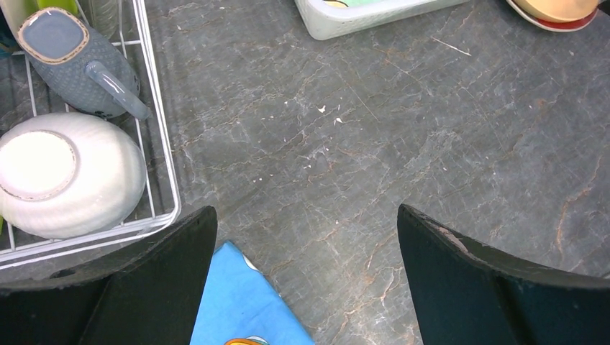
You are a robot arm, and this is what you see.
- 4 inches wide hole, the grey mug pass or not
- Yes.
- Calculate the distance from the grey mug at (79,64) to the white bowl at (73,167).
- I get 3.1 inches.
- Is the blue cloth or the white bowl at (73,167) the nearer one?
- It's the white bowl.
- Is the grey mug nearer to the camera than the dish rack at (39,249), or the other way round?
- The grey mug is closer to the camera.
